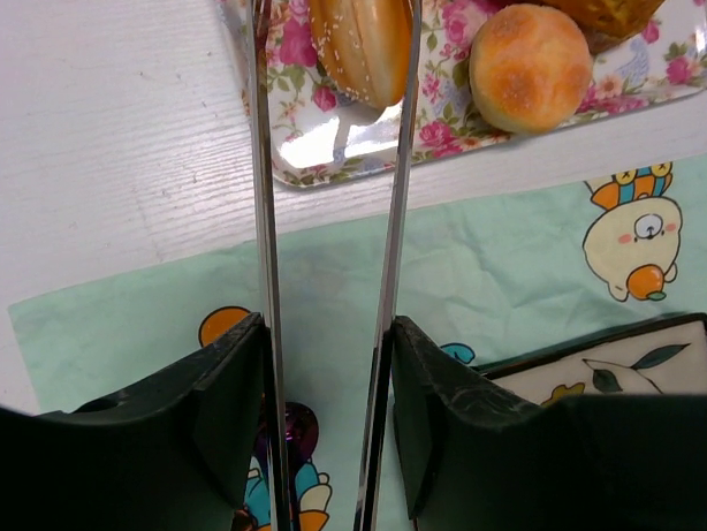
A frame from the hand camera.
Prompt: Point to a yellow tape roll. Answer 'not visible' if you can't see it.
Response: not visible

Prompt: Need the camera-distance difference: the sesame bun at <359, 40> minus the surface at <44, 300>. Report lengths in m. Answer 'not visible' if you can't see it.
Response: -0.034

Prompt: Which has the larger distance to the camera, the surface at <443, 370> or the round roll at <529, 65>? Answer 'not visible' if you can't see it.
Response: round roll at <529, 65>

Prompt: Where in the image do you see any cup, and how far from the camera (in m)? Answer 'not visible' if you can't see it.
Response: not visible

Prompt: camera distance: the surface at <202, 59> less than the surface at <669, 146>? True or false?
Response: true

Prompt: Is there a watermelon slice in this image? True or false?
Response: false

